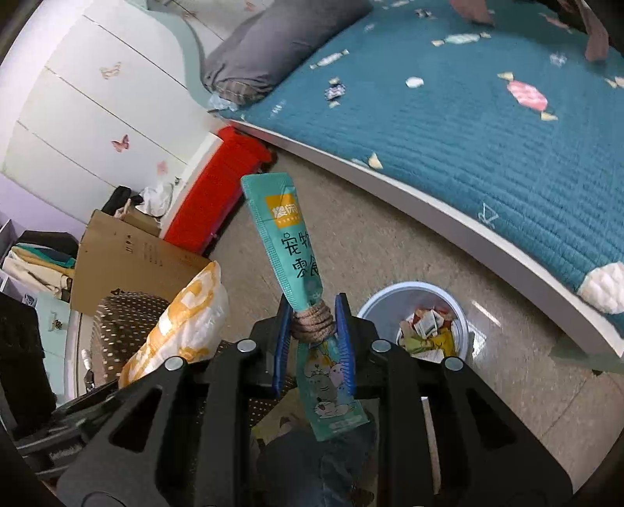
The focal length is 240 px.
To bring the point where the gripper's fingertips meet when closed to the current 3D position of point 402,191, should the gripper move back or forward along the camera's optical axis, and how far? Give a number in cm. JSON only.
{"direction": "forward", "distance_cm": 25.9}

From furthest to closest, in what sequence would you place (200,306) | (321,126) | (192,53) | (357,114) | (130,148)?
(130,148) > (192,53) > (321,126) > (357,114) > (200,306)

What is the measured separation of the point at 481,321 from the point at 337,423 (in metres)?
0.647

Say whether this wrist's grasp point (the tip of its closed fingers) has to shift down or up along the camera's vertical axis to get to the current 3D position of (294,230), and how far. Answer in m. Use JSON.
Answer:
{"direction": "up", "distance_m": 0.041}

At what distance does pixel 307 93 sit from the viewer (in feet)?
2.233

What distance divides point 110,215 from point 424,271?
160.3 cm

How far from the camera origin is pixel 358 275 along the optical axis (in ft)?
2.730

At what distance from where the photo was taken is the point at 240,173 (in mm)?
1325

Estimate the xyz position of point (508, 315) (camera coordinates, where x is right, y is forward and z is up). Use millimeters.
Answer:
(539, 479, -208)

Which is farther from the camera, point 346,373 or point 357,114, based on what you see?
point 357,114

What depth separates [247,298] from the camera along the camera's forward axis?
1127 mm

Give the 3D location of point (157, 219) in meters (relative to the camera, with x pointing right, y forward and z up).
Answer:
(-0.988, 1.283, 0.130)

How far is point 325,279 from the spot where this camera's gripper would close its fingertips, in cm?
78.6

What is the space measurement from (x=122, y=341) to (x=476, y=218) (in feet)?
1.561

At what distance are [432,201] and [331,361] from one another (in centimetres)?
31.8

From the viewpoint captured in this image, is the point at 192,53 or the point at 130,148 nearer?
the point at 192,53

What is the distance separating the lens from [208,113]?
1.320 meters

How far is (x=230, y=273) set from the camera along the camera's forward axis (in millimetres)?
1288

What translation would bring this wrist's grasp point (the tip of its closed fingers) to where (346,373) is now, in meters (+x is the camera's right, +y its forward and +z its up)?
(0.010, -0.055, -0.010)

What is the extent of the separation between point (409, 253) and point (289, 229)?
71.7 cm

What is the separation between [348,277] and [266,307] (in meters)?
0.414

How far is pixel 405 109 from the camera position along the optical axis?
0.405 meters

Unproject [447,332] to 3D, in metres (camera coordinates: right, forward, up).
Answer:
(0.354, 0.530, -0.244)

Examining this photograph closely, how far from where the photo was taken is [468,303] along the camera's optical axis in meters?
0.571

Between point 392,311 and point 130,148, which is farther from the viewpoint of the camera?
point 130,148

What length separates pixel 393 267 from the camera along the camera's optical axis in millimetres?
763

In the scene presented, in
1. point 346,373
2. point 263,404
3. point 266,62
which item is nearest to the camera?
point 346,373
